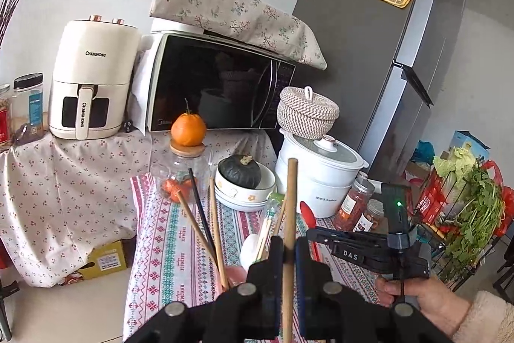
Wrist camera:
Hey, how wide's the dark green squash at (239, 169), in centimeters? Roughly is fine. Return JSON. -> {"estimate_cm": 10}
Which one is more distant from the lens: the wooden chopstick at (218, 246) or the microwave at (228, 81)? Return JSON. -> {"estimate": "microwave"}
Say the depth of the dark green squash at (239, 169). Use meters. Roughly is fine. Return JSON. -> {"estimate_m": 0.52}
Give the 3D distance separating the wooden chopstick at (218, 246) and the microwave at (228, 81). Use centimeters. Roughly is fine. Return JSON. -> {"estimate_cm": 49}
